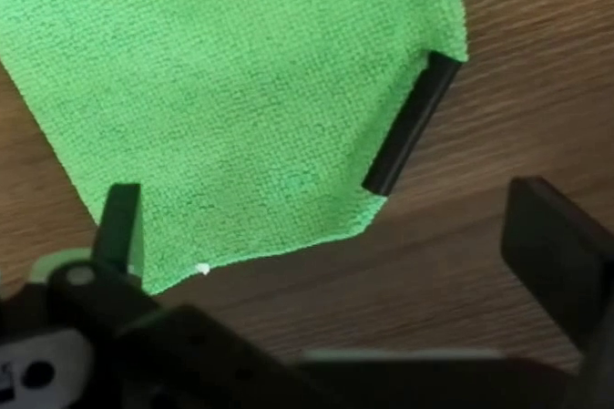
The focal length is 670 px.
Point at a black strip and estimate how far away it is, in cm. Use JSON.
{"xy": [412, 121], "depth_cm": 23.0}
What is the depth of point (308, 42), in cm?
23.0
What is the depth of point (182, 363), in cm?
8.5
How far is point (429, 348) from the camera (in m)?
0.27
